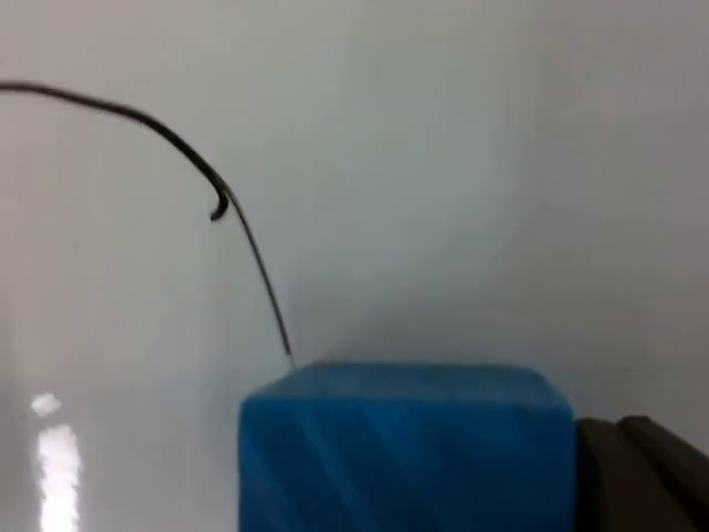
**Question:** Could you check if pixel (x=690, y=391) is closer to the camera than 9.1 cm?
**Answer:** no

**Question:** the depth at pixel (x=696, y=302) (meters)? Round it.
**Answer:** Approximately 0.14 m.

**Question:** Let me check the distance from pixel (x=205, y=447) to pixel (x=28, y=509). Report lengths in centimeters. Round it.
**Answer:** Close to 5 cm.

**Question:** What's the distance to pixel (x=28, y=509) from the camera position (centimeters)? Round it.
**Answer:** The depth is 17 cm.

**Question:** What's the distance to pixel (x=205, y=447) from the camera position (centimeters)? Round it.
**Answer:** It's 16 cm away.

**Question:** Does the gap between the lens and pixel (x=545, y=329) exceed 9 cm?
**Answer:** yes

